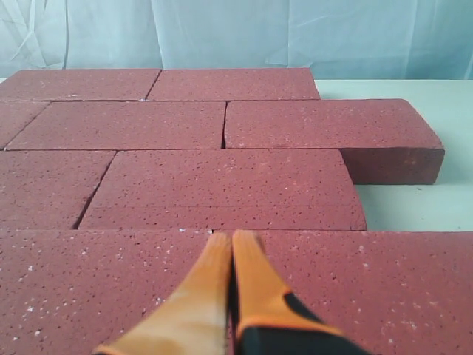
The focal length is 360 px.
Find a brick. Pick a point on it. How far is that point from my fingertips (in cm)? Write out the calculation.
Where the fingertips would meet: pixel (233, 259), depth ≈ 12.0 cm
Brick: pixel (288, 188), depth ≈ 33.4 cm
Ahead = object depth − fingertip depth = 33.4 − 12.0 = 21.4 cm
Right of the fingertips ≈ 5.0 cm
Down from the fingertips ≈ -0.7 cm
Distance = √(ahead² + right² + down²) = √(21.4² + 5.0² + (-0.7)²) = 22.0 cm
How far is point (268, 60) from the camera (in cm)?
68.2
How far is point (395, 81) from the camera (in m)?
0.65
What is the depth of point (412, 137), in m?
0.40
